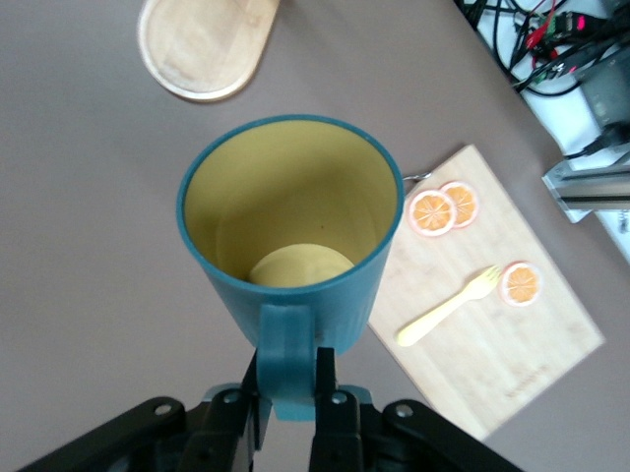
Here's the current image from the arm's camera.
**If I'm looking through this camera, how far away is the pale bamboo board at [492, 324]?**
about 500 mm

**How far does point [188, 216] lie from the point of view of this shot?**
about 143 mm

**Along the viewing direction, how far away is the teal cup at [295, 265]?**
about 224 mm

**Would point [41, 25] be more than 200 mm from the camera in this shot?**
yep

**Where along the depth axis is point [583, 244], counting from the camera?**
about 518 mm

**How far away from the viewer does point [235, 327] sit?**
about 477 mm

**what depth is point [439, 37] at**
about 474 mm

